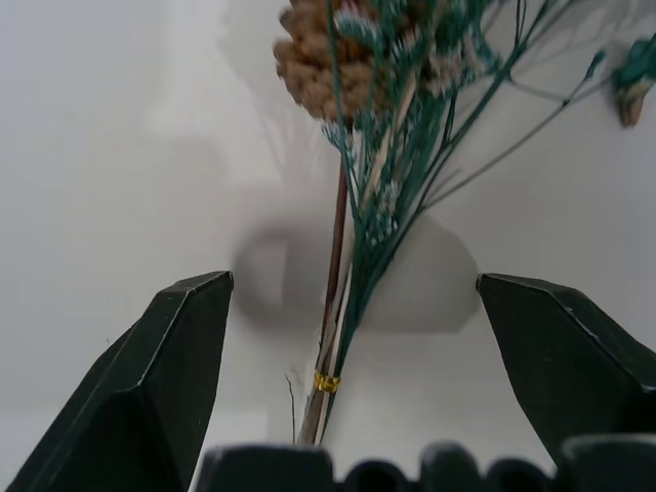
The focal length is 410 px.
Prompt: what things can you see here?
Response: there's a tied bunch of dried green and brown stems, a small green and brown piece off to the side, and black gripper fingers over a white surface.

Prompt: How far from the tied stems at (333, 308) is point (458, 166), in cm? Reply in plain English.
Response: Around 5.2cm.

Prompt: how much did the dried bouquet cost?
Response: i can't tell its price from a photo.

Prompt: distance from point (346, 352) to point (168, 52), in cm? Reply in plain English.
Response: Just about 9.8cm.

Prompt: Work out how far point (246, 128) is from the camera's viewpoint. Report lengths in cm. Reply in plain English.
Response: Close to 11.5cm.

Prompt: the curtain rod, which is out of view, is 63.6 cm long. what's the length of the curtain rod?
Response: the curtain rod is 63.6 cm long.

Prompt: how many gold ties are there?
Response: just one

